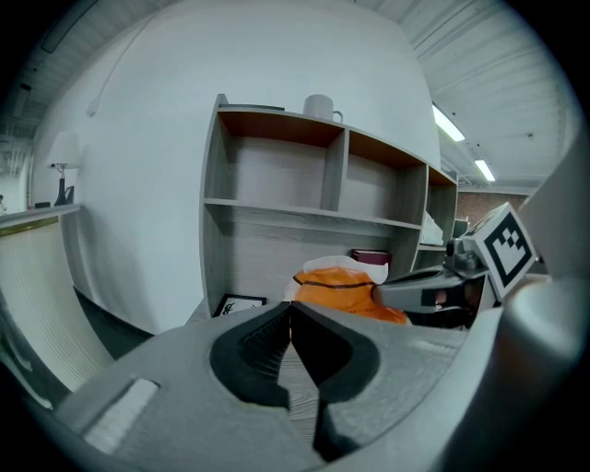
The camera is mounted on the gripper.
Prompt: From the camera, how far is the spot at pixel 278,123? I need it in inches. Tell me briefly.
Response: The spot at pixel 278,123 appears at a camera distance of 11.4 in.

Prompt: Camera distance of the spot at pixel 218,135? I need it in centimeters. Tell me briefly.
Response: The distance from the camera to the spot at pixel 218,135 is 26.8 cm.

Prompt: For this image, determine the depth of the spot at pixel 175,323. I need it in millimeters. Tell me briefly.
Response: The spot at pixel 175,323 has a depth from the camera of 448 mm.

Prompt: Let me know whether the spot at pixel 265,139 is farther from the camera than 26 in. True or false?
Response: false

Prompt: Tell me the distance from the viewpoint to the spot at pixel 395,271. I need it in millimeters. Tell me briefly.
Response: From the lens, the spot at pixel 395,271 is about 443 mm away.

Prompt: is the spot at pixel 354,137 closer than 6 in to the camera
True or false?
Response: false

